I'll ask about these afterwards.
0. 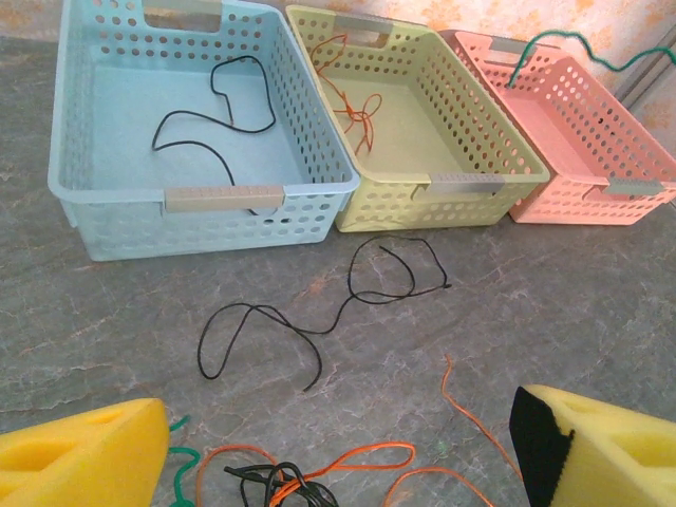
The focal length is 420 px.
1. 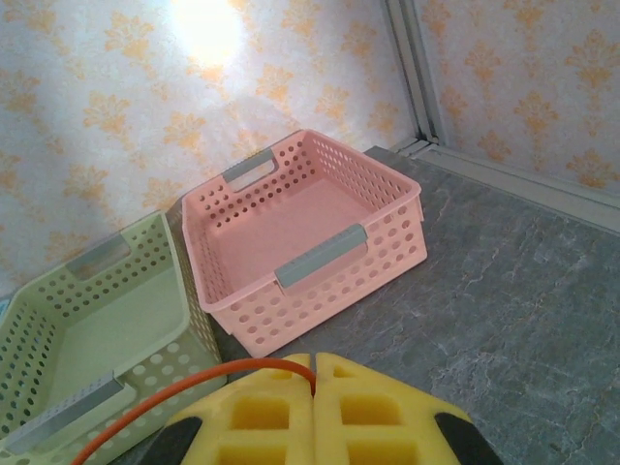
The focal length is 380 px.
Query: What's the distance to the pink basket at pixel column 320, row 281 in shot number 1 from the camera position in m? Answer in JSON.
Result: {"value_m": 0.323}
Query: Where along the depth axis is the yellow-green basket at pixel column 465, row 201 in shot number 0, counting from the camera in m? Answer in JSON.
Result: {"value_m": 0.396}
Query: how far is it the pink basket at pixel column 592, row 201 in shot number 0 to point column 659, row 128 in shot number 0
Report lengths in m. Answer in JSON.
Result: {"value_m": 0.400}
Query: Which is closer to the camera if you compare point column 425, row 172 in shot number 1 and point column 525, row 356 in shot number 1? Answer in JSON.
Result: {"value": "point column 525, row 356 in shot number 1"}
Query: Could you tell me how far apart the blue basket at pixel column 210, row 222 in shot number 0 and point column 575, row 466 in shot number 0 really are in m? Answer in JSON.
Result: {"value_m": 0.277}
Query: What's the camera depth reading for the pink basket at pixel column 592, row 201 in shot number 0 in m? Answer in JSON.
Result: {"value_m": 0.459}
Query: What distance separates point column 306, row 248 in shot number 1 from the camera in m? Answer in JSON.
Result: {"value_m": 0.456}
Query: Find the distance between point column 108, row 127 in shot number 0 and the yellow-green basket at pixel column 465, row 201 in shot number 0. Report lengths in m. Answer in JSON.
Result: {"value_m": 0.351}
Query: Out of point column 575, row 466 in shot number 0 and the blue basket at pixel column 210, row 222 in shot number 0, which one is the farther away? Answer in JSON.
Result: {"value": "blue basket at pixel column 210, row 222 in shot number 0"}
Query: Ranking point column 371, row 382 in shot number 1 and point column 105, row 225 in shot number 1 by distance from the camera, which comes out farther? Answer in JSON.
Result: {"value": "point column 105, row 225 in shot number 1"}
